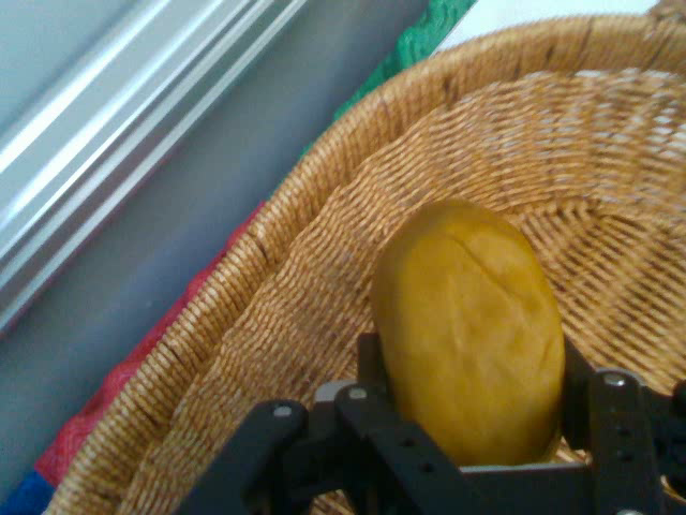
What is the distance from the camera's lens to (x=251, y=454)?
11.9 cm

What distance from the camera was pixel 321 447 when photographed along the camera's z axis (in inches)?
5.17

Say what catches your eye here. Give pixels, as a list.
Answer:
- yellow potato (472, 332)
